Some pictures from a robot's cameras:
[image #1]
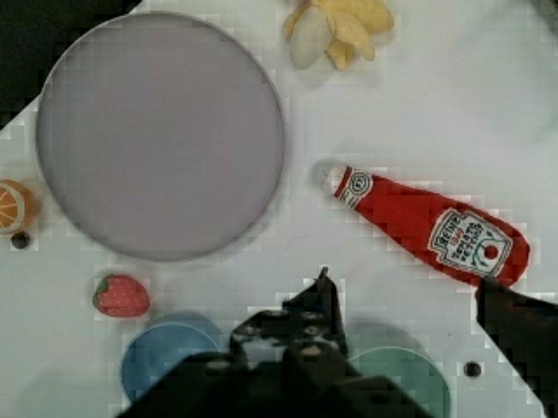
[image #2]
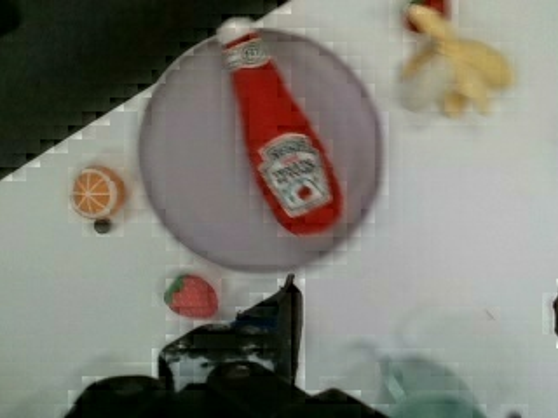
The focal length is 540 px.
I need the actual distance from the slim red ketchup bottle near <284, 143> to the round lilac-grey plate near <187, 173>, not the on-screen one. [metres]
Roughly 0.114 meters.
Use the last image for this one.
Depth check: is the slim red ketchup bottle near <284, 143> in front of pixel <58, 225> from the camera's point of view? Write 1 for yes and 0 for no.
1
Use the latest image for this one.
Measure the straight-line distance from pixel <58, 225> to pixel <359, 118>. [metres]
Roughly 0.332 meters.
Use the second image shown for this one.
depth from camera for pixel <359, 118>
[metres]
Roughly 0.551 meters.
